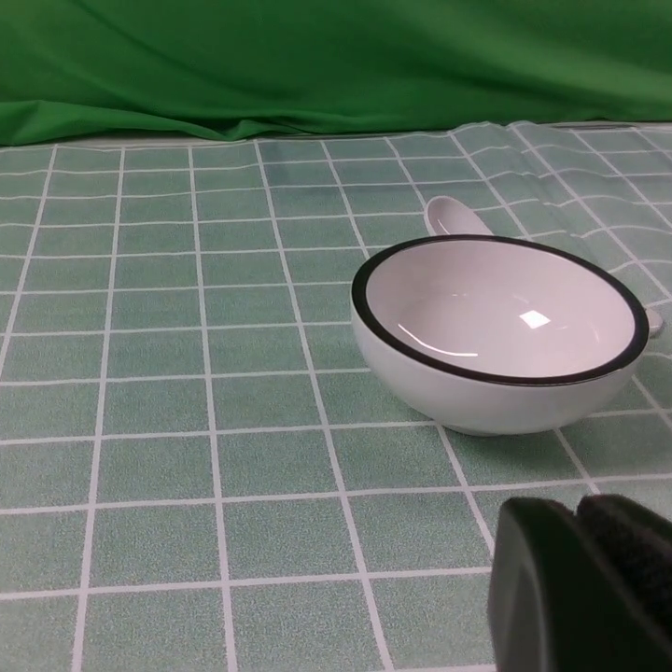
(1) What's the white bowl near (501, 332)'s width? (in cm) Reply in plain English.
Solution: Width-wise, the white bowl near (501, 332) comes in at 11.0cm.
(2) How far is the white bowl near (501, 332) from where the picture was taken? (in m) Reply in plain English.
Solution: The white bowl near (501, 332) sits 0.368m from the camera.
